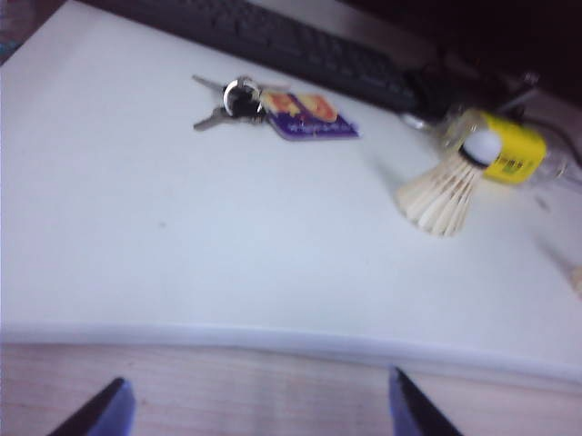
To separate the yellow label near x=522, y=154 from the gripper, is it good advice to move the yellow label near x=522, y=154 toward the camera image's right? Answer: yes
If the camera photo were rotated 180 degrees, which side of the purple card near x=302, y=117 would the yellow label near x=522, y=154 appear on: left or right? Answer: left
